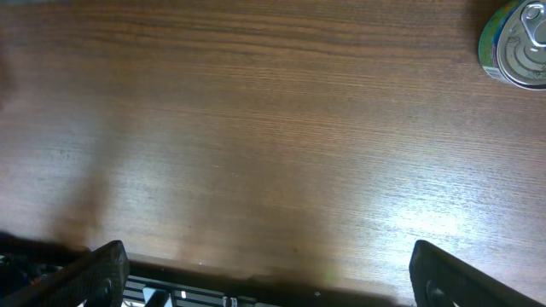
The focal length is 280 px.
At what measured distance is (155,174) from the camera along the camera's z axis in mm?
359

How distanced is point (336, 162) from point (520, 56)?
0.176m

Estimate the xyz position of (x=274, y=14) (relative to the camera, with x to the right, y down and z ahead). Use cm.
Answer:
(0.4, -13.3, 26.4)

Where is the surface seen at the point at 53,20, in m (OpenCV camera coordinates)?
(-0.242, -0.148, 0.306)

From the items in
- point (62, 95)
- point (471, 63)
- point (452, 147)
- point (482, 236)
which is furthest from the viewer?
point (62, 95)

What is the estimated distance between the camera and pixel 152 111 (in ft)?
1.069

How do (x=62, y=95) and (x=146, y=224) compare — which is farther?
(x=146, y=224)

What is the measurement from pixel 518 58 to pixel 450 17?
0.206 ft

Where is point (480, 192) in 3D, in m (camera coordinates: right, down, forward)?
(0.223, 0.042, 0.291)

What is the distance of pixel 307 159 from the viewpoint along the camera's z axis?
0.314 metres

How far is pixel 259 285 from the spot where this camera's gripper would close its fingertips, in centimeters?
34.3

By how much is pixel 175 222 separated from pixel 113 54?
0.739ft

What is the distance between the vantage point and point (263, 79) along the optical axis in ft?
0.948

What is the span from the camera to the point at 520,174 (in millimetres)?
278

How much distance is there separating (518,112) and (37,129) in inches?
21.91

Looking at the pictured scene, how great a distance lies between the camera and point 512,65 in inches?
8.56

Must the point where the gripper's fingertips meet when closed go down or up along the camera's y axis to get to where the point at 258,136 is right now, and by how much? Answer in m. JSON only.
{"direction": "up", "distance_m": 0.053}

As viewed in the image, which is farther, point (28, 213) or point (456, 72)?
point (28, 213)

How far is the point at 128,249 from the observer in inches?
16.62

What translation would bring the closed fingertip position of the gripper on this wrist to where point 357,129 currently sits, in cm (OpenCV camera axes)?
(9.1, -6.0, 19.6)

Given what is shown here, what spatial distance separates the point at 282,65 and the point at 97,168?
0.939 ft

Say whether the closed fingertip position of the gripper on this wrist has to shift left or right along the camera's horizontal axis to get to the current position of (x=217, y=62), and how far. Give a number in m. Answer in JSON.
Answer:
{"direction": "left", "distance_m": 0.055}

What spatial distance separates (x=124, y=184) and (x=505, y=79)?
1.419ft

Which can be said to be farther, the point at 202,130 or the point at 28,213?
the point at 28,213

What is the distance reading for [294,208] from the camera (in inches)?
13.41

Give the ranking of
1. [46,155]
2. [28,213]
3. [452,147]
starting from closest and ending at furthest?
[452,147]
[46,155]
[28,213]

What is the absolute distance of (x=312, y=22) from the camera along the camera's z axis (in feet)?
0.854
